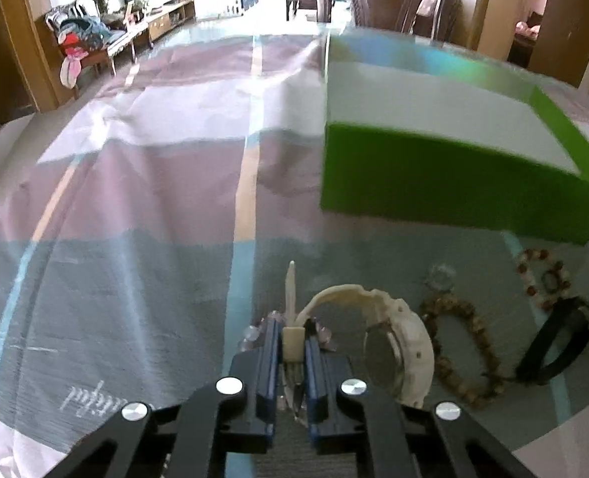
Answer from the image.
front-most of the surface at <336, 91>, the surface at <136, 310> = The surface at <136, 310>
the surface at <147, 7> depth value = 2.654 m
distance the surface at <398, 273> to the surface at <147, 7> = 4.247 m
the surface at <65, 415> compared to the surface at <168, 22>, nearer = The surface at <65, 415>
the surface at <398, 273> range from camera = 0.187 m
